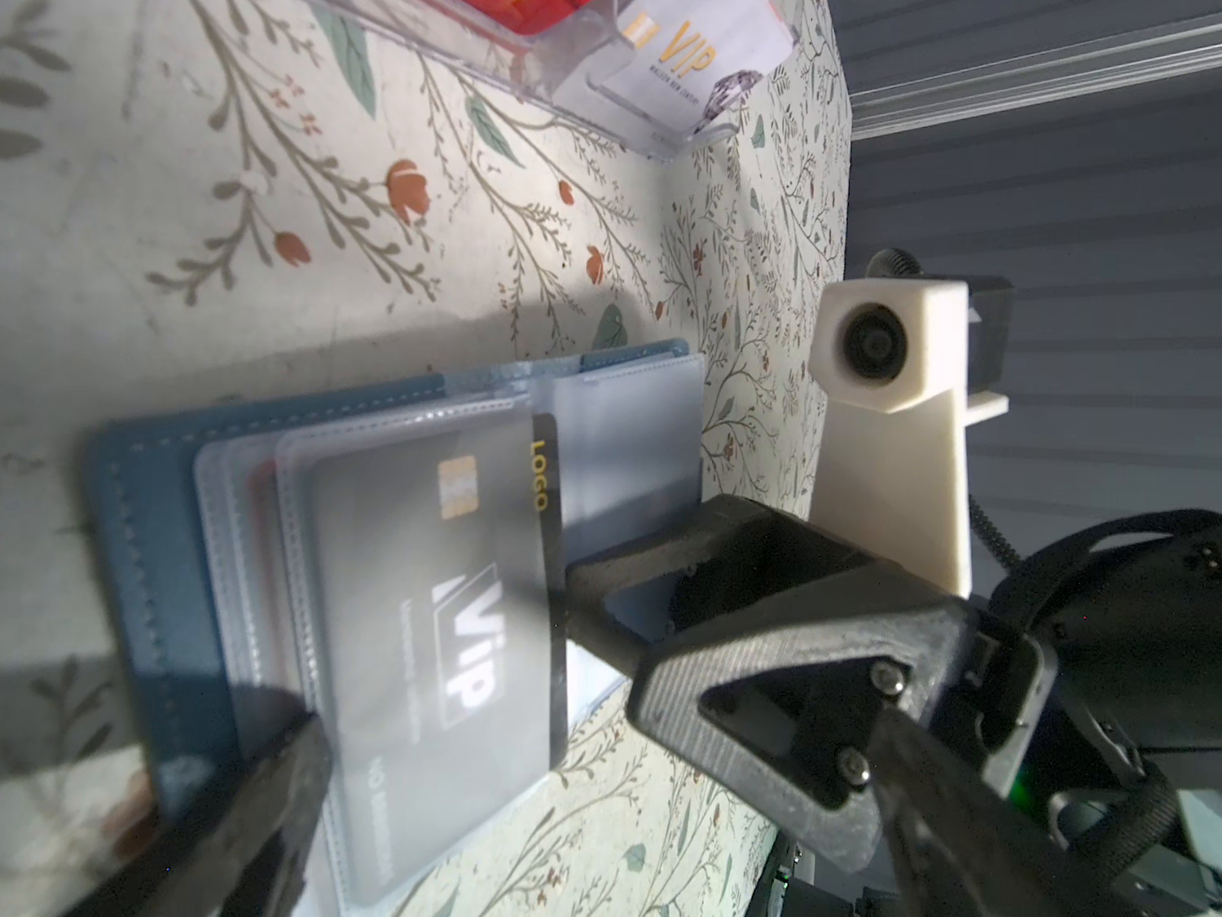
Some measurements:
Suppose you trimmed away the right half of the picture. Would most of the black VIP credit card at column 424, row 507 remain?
Yes
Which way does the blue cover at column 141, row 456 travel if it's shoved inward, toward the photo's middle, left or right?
Right
